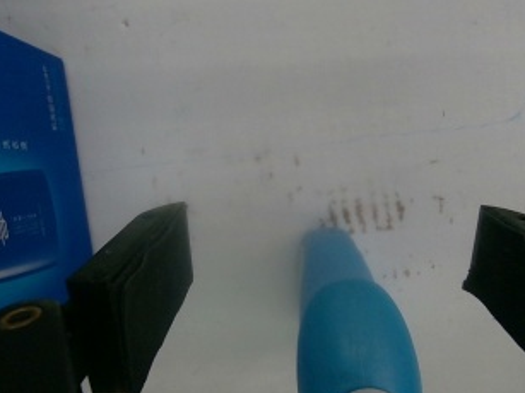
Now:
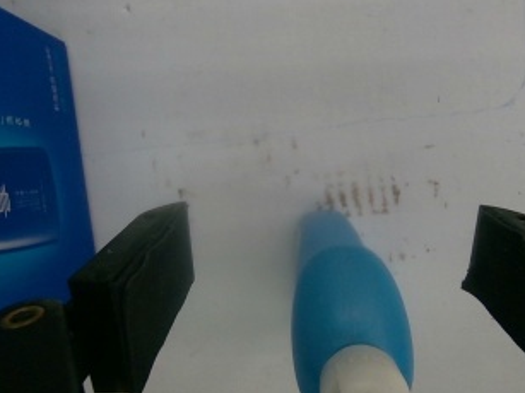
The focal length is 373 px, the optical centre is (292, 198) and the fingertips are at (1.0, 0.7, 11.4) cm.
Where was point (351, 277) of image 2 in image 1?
[358, 314]
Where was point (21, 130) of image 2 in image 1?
[18, 154]
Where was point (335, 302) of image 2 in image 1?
[342, 343]
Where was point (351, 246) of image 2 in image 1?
[358, 279]
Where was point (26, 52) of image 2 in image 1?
[23, 72]
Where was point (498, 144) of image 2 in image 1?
[504, 158]
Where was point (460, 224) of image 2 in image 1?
[465, 240]
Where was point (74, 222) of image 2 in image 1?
[73, 243]
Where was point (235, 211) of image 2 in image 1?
[236, 227]
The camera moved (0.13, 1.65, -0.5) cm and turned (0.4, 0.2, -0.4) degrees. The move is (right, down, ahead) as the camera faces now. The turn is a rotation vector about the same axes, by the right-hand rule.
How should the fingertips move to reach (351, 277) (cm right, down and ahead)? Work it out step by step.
Match in image 1: (358, 314)
Lens distortion: small
Corrected for the turn = (358, 314) rotated by (-0.4, -0.2, 0.4) degrees = (356, 317)
Parallax in y = 317 - 277 = 40 px
Pixels from centre = 317 - 198 = 119 px
Depth = (focal length * move down - pixels from centre * move ahead) / parallax = (373 * 1.65 - 119 * (-0.5)) / 40 = (615.45 - (-59.5)) / 40 = 674.95 / 40 = 16.9 cm
Right of the camera = (x - centre x) * depth / focal length = (351 - 292) * 16.9 / 373 = 2.7 cm
Down from the camera = (y - centre y) * depth / focal length = (277 - 198) * 16.9 / 373 = 3.6 cm
Offset = (right, down, depth) - fingertips = (2.7, 3.6, 16.9) - (1.0, 0.7, 11.4) = (1.7, 2.9, 5.5) cm
Would closing now pinch that exact spot? no
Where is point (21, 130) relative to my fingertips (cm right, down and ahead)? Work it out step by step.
Match in image 1: (18, 154)
Lens distortion: small
Corrected for the turn = (18, 154) rotated by (-0.4, -0.2, 0.4) degrees = (17, 155)
Parallax in y = 155 - 130 = 25 px
Pixels from centre = 155 - 198 = -43 px
Depth = (focal length * move down - pixels from centre * move ahead) / parallax = (373 * 1.65 - (-43) * (-0.5)) / 25 = (615.45 - 21.5) / 25 = 593.95 / 25 = 23.8 cm
Right of the camera ≈ -17.5 cm
Down from the camera ≈ -4.4 cm
Offset = (right, down, depth) - fingertips = (-17.5, -4.4, 23.8) - (1.0, 0.7, 11.4) = (-18.5, -5.1, 12.4) cm
Would closing now pinch that exact spot? no
